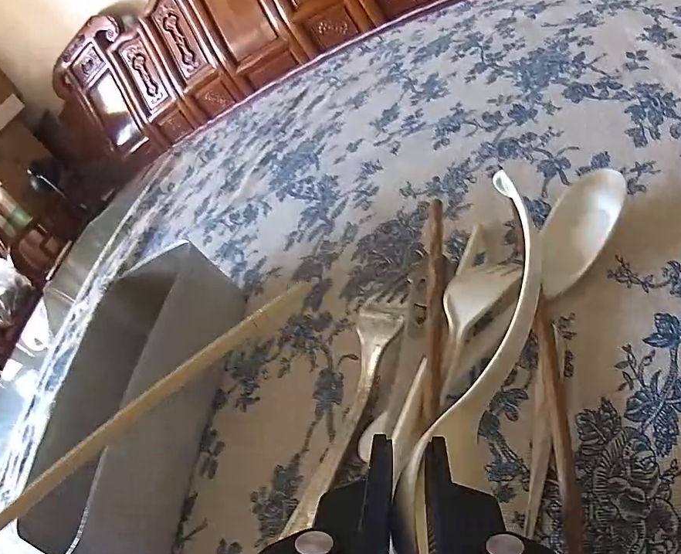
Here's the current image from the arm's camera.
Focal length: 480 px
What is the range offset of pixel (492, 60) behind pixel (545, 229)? approx. 0.172 metres
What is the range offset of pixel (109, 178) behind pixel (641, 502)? approx. 1.797 metres
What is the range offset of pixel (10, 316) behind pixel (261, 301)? approx. 1.319 metres
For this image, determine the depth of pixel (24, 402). approx. 0.549 metres
